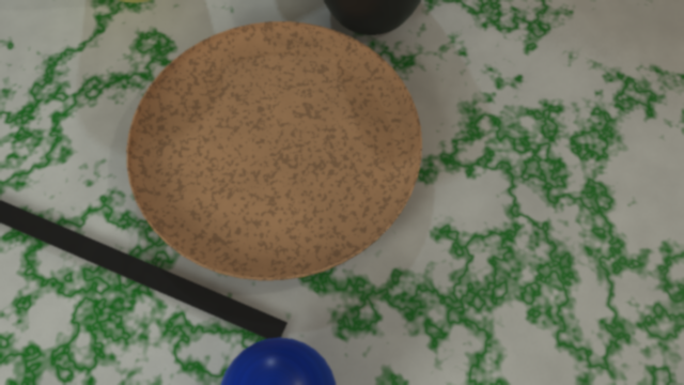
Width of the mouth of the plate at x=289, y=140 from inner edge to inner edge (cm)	21
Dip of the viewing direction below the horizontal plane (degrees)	65
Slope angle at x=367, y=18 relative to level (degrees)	79
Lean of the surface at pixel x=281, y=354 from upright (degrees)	54
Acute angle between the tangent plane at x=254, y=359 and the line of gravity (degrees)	53
